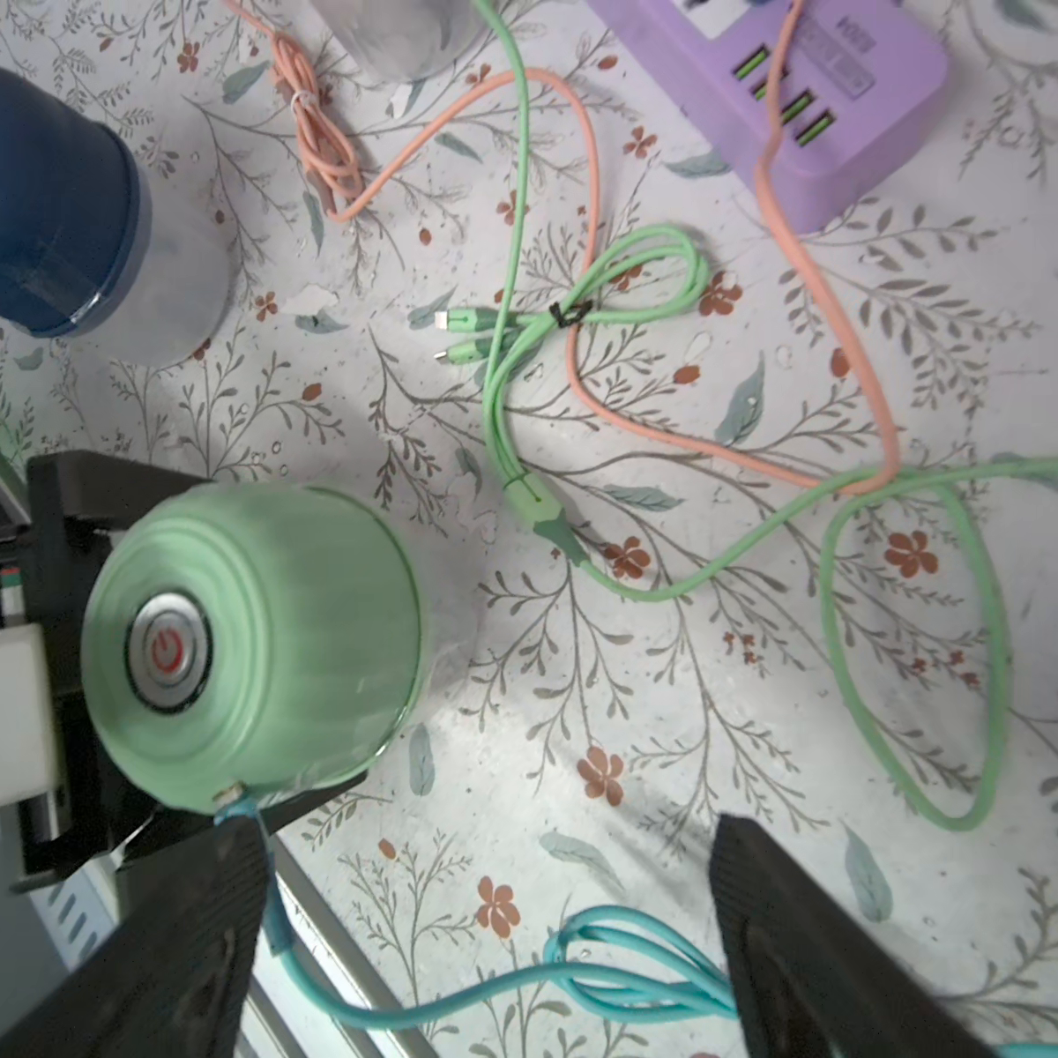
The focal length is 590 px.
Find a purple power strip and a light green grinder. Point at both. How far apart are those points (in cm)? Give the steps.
Purple power strip: at (862, 85), depth ≈ 17.9 cm
Light green grinder: at (257, 607), depth ≈ 13.1 cm
Gap across the image ≈ 21.7 cm
Depth gap = 17.9 - 13.1 = 4.8 cm
Total distance = √(gap across the image² + depth gap²) = √(21.7² + 4.8²) = 22.2 cm
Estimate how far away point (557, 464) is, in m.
0.234
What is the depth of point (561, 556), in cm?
23.0
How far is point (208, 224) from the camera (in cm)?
30.1
